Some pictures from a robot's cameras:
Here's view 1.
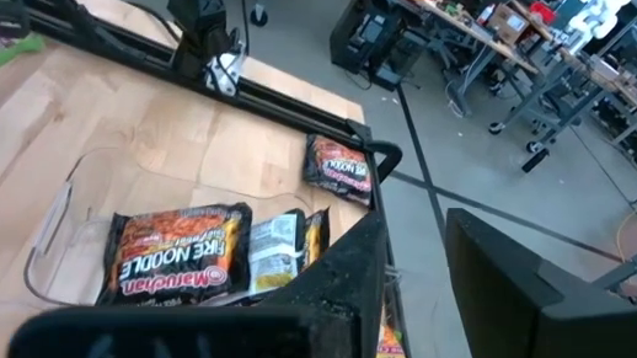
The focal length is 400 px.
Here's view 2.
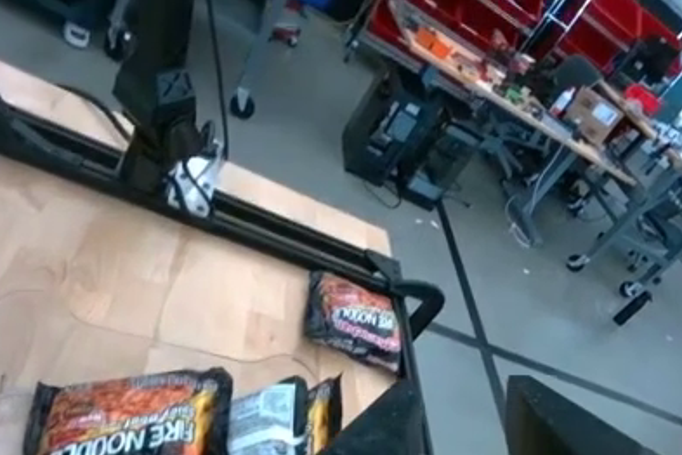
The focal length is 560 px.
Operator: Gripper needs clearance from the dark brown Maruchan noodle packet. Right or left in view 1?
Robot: right
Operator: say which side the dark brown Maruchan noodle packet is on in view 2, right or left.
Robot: left
